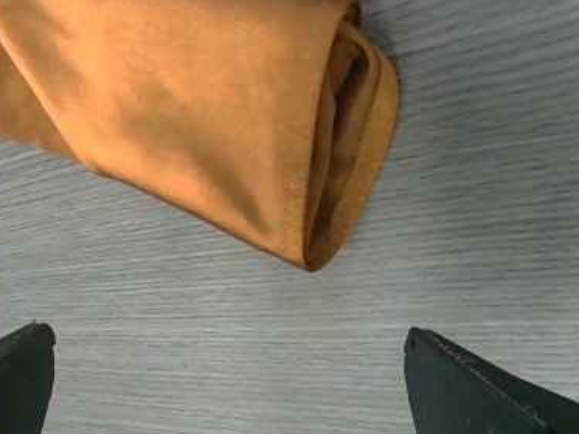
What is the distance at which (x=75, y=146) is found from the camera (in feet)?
0.741

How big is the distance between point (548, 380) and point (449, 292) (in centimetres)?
3.8

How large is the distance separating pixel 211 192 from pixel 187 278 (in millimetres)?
52

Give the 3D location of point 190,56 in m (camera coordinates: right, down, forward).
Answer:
(-0.031, -0.050, 0.191)

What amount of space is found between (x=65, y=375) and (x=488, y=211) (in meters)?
0.213

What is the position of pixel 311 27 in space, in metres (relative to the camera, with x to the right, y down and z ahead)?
(0.005, -0.051, 0.170)

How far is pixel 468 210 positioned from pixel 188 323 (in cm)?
11.9

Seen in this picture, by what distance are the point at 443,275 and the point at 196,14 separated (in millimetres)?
110

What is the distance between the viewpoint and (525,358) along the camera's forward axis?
18.5 centimetres

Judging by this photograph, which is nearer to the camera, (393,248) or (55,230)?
(393,248)

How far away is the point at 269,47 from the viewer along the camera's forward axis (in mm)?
176

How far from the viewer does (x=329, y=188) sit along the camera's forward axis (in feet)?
0.654

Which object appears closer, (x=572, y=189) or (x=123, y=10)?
(x=572, y=189)

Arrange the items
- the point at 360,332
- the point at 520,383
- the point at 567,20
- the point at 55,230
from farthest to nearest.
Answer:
1. the point at 55,230
2. the point at 360,332
3. the point at 567,20
4. the point at 520,383

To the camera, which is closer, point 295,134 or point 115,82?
point 295,134

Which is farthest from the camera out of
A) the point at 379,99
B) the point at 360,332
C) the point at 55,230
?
the point at 55,230

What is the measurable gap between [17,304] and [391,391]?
0.628 ft

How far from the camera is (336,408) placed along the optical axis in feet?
0.718

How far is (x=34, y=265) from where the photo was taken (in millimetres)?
280

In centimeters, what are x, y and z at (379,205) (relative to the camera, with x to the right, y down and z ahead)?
(2.8, -0.3, 19.6)

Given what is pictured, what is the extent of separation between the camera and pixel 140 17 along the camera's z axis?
19.7cm

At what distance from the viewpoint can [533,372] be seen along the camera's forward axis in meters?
0.185

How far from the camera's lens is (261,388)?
233 mm
